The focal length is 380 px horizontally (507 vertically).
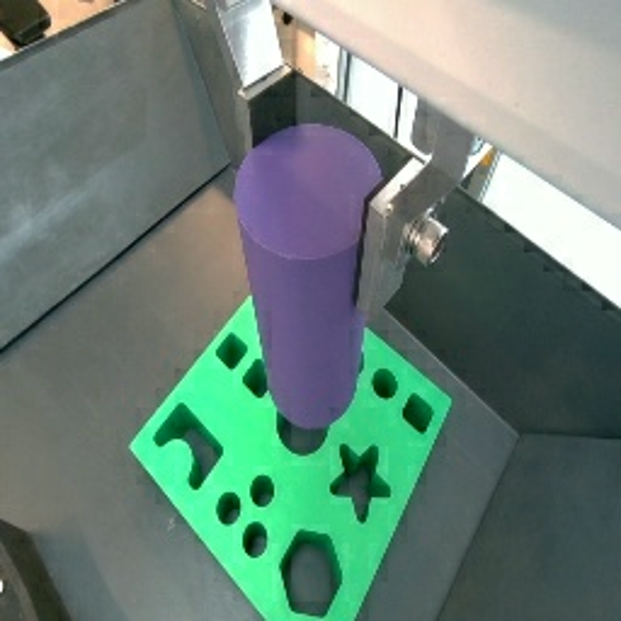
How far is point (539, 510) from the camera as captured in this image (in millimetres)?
355

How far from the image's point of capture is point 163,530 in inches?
14.75

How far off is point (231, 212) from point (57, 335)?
25.8cm

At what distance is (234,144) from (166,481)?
387mm

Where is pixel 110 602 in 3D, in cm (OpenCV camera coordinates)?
(-17.8, 20.3, 34.6)

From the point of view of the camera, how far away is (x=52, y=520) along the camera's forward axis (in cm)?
37.4

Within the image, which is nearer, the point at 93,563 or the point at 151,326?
the point at 93,563

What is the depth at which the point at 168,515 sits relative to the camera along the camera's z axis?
1.249 feet

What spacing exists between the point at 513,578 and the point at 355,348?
0.289 m

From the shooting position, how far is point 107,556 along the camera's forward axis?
0.362m

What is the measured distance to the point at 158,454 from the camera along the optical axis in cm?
35.5

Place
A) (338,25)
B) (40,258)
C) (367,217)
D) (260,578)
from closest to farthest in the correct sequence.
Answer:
(338,25) → (367,217) → (260,578) → (40,258)

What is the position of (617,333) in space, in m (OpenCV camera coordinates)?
(0.265, 0.015, 0.316)

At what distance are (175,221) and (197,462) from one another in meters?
0.285

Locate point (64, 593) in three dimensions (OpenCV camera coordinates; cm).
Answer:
(-22.2, 19.7, 34.8)

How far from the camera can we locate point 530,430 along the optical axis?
16.43 inches

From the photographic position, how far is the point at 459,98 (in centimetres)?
7.0

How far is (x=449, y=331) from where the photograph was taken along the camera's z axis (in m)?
0.438

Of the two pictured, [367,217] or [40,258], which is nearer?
[367,217]

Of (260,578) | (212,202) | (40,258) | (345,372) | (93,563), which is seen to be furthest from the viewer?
(212,202)

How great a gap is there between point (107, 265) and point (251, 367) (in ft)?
0.831

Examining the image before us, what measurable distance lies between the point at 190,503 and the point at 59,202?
34.3 centimetres
